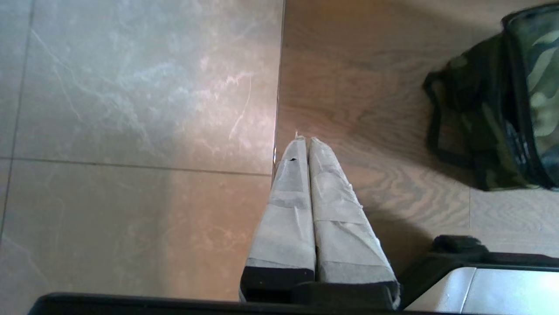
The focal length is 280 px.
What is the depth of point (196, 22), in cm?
66.2
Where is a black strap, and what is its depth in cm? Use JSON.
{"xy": [451, 158], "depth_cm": 62.5}
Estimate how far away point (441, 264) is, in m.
0.382
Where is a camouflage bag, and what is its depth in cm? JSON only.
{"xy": [499, 79], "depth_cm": 48.7}
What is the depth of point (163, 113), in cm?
64.6
